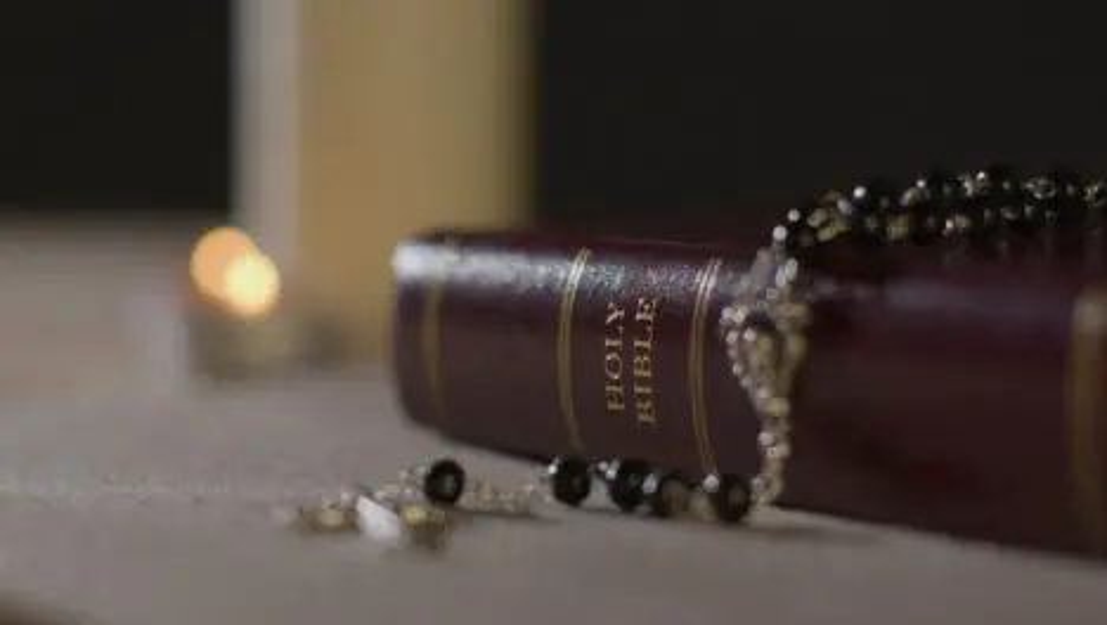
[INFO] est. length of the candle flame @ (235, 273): 22 mm
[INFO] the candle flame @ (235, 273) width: 15 mm
